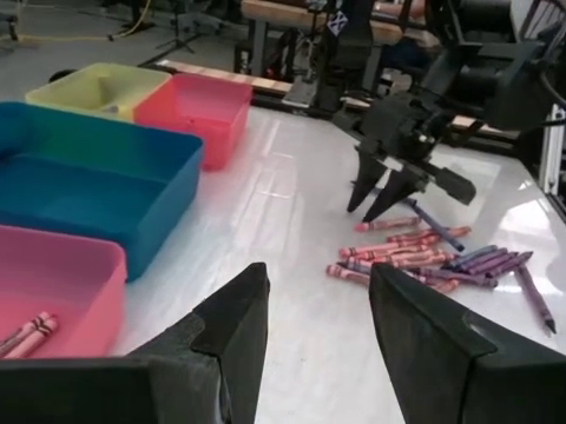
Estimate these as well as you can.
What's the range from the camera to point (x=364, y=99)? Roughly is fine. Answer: About 29 in
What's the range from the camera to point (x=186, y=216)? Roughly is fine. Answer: About 17 in
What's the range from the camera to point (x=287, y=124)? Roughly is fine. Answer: About 28 in
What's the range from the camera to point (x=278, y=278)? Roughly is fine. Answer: About 15 in
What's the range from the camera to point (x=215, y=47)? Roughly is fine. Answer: About 145 in
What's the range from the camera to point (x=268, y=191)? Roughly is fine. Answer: About 20 in
